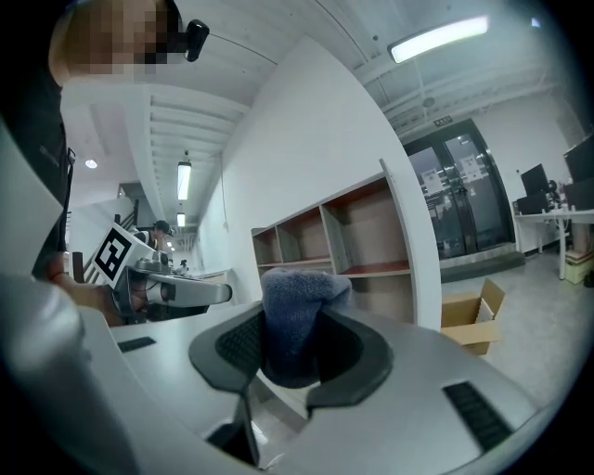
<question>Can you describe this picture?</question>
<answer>A fisheye view from a gripper shows its jaws holding a bluish-grey cloth in a white-walled room with an empty shelf unit, glass doors and desks.</answer>
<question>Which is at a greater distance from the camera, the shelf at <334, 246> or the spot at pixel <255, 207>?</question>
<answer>the spot at pixel <255, 207></answer>
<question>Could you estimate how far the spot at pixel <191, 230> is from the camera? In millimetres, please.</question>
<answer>3775 mm</answer>
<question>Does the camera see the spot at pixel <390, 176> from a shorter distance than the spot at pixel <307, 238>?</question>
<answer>yes</answer>
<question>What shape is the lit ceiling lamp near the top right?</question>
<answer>It is a long, narrow bar.</answer>
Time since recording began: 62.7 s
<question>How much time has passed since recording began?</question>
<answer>62.7 s</answer>
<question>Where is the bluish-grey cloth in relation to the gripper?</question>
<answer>The cloth is between the gripper's two black jaws.</answer>
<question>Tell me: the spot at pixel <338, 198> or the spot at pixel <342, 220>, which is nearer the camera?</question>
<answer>the spot at pixel <338, 198></answer>
